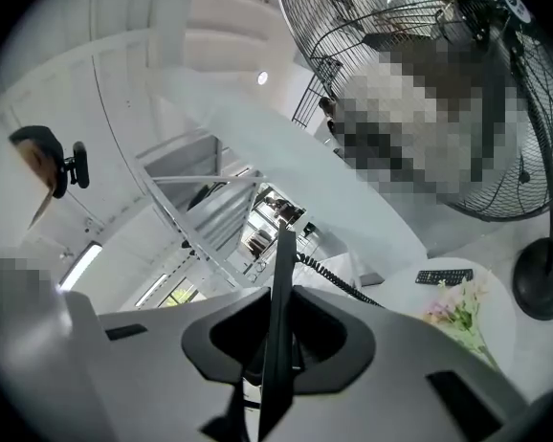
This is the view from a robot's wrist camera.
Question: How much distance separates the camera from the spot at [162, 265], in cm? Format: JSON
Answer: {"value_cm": 314.9}

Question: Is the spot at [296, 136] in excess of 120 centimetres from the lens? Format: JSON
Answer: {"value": false}

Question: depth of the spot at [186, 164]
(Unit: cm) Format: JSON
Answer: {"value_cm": 87.2}

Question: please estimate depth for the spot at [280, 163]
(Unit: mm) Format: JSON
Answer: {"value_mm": 623}

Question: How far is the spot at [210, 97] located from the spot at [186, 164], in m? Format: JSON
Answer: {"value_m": 0.474}

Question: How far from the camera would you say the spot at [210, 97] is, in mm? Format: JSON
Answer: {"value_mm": 583}

